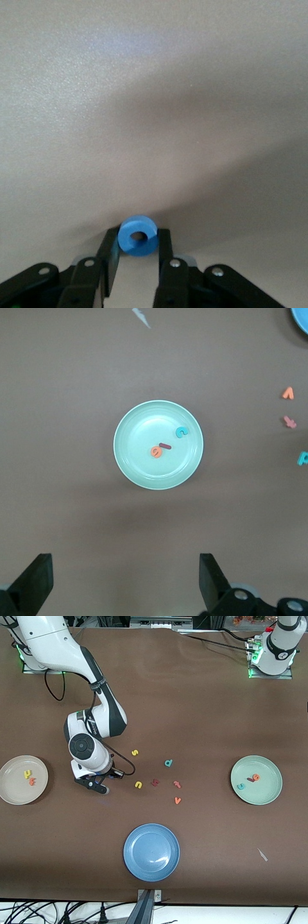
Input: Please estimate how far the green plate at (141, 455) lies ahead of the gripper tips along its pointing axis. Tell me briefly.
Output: Still 16.2 inches.
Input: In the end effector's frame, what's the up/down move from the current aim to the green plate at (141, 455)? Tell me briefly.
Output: Target offset 1.8 inches up.
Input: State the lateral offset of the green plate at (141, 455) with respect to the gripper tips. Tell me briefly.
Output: 0.2 inches right.
